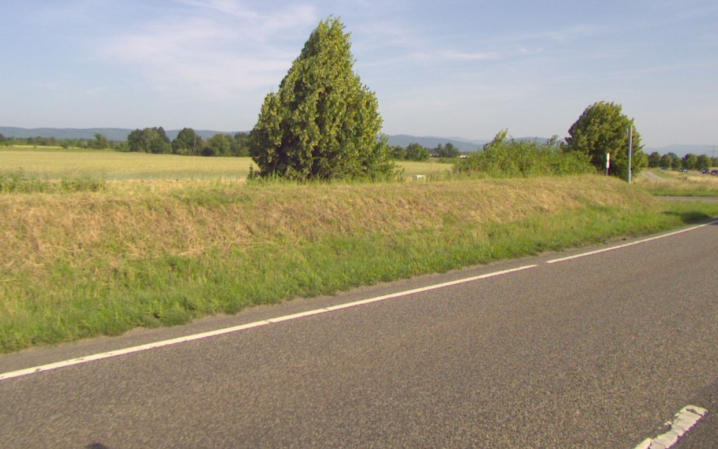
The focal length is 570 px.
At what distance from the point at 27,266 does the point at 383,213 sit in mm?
6586

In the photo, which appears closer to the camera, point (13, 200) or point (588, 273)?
point (13, 200)

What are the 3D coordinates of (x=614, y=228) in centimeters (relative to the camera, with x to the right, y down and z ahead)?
(637, 6, 1527)

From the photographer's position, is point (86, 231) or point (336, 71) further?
point (336, 71)

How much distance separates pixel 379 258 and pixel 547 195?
9.79 meters

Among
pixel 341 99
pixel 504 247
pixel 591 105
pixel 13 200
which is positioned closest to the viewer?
pixel 13 200

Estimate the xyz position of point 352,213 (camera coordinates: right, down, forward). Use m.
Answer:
(-0.14, -0.20, 10.76)

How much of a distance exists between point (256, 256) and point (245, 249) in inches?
6.9

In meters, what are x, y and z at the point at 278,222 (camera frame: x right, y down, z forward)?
(-1.34, -0.03, 9.36)

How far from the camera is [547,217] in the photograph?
14.5 metres

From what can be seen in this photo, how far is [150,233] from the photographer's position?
767cm

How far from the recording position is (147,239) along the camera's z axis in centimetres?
761

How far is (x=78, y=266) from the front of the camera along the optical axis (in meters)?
6.68

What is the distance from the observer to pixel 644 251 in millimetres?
11832

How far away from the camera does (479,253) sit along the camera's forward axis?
10267 millimetres

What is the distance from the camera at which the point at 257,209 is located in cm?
943

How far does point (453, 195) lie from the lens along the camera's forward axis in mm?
13791

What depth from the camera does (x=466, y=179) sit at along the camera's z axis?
644 inches

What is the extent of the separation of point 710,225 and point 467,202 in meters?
8.36

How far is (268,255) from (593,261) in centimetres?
568

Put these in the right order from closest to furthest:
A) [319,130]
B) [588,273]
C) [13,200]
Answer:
1. [13,200]
2. [588,273]
3. [319,130]

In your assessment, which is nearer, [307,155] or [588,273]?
[588,273]

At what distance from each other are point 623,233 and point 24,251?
13.9 metres
